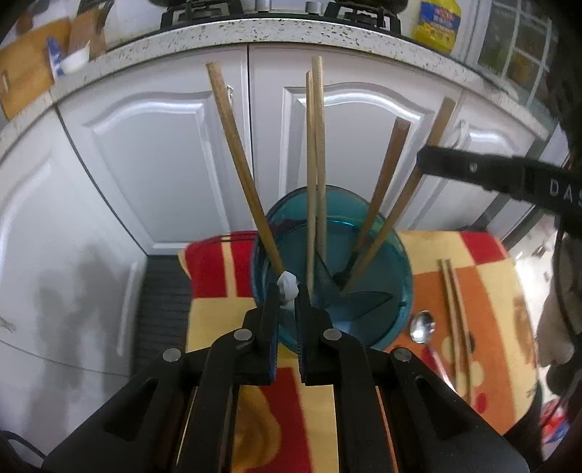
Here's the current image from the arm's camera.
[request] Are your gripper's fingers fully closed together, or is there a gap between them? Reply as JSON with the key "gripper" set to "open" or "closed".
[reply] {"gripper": "open"}
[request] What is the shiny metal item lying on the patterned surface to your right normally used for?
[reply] It is a spoon, normally used for eating, stirring or scooping food.
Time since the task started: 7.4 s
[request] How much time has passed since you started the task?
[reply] 7.4 seconds
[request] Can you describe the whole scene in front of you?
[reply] I see a kitchen with white cabinets under a speckled countertop. My black gripper is in front of a teal container holding several long wooden-handled utensils, which sits on a red, yellow and orange patterned surface. A spoon and a pair of thin wooden sticks lie to the right.
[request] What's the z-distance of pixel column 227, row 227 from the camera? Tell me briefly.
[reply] Close to 0.667 metres.
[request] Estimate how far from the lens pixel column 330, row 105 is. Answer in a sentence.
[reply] I'd estimate 0.374 metres.
